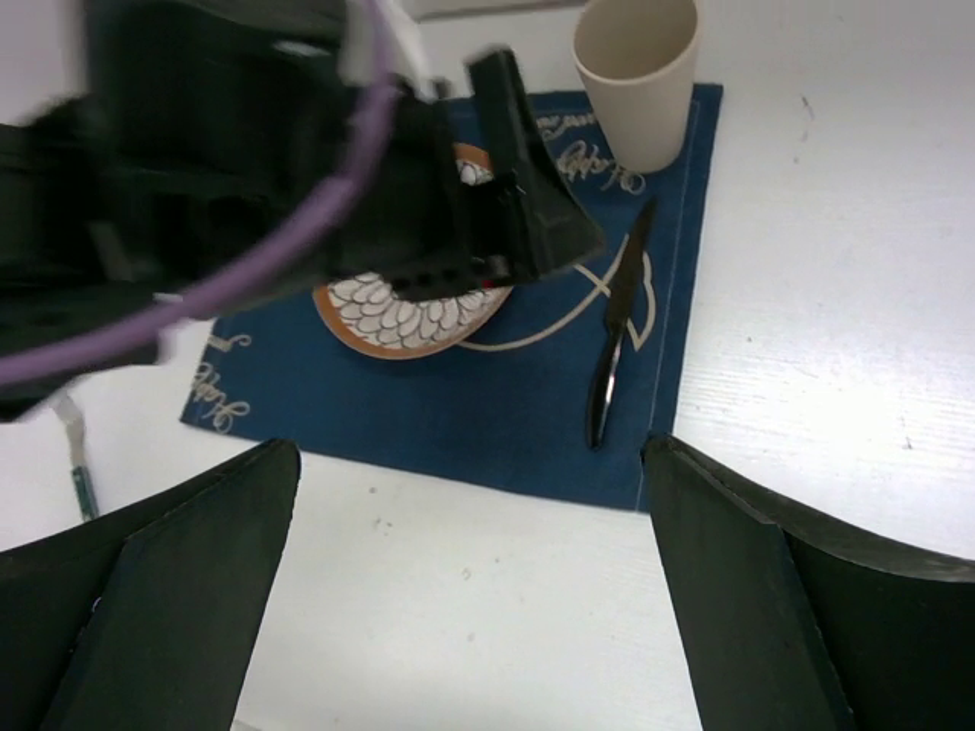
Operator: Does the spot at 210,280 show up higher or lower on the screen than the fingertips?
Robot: higher
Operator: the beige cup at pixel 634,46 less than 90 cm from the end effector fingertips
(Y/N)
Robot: Y
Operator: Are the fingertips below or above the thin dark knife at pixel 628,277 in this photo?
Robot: below
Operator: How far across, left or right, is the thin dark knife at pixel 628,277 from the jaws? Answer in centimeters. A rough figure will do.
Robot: right: 12
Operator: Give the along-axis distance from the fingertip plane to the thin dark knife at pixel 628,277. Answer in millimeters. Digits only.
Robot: 286
